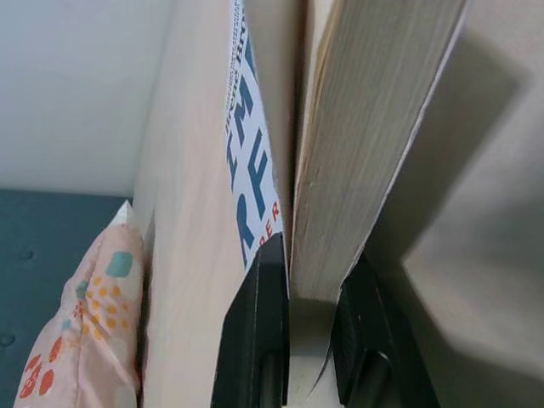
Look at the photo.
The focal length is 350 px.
Estimate how far point [440, 272] lies from point [312, 110] in the physical scene. I need it in m. Roughly is fine. Answer: 0.05
Tell me which of point [440, 272] and point [59, 351] is more distant from the lens. Answer: point [59, 351]
Which has the lower depth value, point [144, 396] or point [312, 110]? Answer: point [312, 110]
How far away does point [273, 14] sit from the point where this was shot (m)? Roughly is fine. Answer: 0.06
Estimate the camera's range to point [118, 135]. I need it in m. Roughly is fine. Answer: 0.88
Give me the range from the camera to point [468, 168]. I need it in m. Roughly is fine. Answer: 0.07
